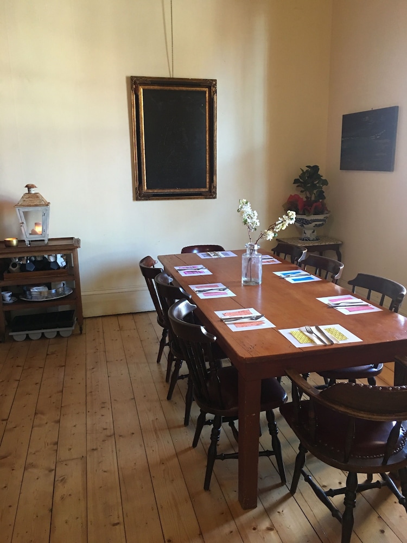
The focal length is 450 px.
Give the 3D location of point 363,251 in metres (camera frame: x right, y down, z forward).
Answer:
(1.52, -0.19, 4.22)

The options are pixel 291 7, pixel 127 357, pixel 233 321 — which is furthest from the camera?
pixel 291 7

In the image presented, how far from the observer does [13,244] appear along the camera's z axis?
12.1 feet

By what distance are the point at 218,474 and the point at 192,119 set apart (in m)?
3.23

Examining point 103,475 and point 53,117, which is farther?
point 53,117

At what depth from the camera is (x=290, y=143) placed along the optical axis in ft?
15.1

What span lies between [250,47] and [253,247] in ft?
8.62

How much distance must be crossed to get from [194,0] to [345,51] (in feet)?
4.91

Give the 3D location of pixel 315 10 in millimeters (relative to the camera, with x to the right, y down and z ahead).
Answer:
(1096, -2568, 4387)

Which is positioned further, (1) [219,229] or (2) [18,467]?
(1) [219,229]

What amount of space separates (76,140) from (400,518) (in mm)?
3675

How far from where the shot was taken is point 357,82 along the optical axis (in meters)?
4.12

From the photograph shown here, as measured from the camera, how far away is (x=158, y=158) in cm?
425

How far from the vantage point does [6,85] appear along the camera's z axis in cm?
379

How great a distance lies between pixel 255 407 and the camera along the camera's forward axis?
1803mm

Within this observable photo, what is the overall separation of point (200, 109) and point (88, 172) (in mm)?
1228

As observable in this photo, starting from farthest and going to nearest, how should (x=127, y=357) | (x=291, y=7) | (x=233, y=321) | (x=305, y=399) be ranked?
(x=291, y=7)
(x=127, y=357)
(x=305, y=399)
(x=233, y=321)

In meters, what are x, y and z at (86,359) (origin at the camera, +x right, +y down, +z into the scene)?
(-0.90, 0.67, 3.43)

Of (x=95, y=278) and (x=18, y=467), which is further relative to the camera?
(x=95, y=278)

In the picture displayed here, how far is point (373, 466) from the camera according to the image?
5.20 ft

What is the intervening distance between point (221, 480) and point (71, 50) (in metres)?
3.61

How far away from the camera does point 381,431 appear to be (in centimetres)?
174

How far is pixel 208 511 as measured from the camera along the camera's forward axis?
6.30 ft
